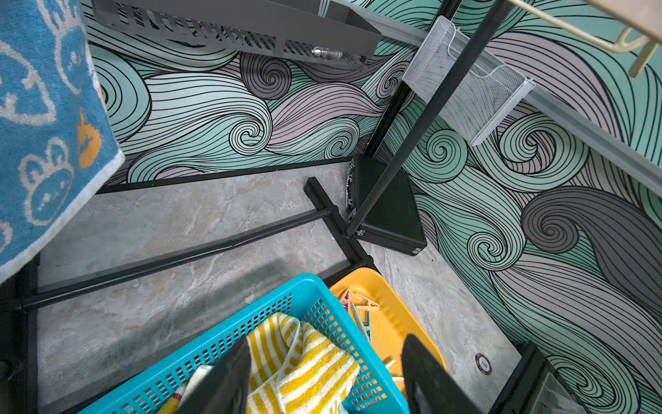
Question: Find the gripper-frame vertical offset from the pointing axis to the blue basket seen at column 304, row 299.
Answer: Down 230mm

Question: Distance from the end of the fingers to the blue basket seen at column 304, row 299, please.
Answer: 335mm

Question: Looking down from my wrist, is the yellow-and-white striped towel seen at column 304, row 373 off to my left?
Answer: Yes

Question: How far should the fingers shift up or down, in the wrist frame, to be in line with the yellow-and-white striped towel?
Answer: Down 199mm

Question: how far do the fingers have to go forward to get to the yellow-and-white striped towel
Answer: 104mm

